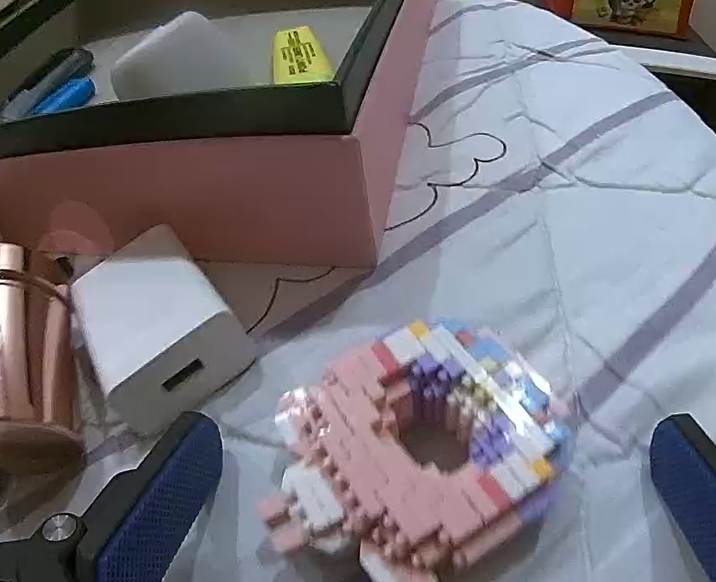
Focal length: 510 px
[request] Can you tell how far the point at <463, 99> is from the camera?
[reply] 197 mm
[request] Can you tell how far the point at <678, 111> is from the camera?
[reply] 182 mm
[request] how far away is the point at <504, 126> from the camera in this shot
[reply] 182 mm
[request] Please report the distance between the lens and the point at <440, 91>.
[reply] 203 mm
